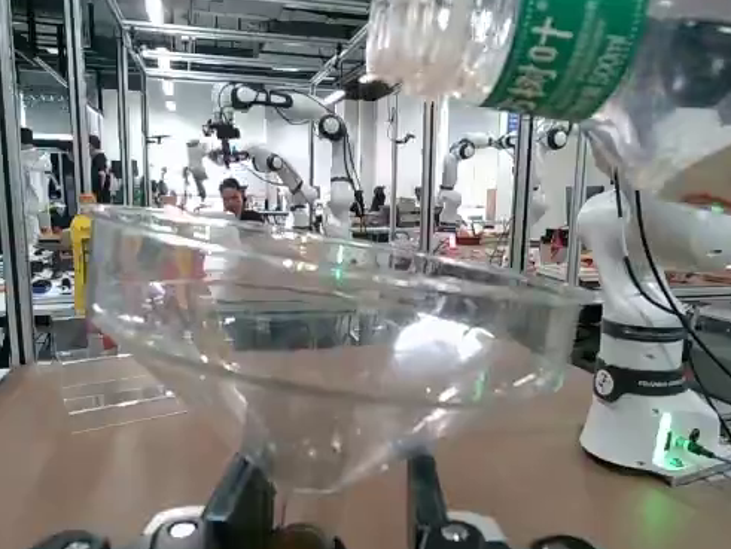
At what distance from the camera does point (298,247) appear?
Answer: Looks like 20.7 centimetres.
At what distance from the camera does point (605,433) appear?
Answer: Looks like 83.2 centimetres.
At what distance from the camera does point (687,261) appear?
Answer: Looks like 77.9 centimetres.
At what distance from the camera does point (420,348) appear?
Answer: Looks like 10.7 centimetres.
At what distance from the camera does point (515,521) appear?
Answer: Looks like 67.5 centimetres.
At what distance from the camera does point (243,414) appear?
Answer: Looks like 11.1 centimetres.
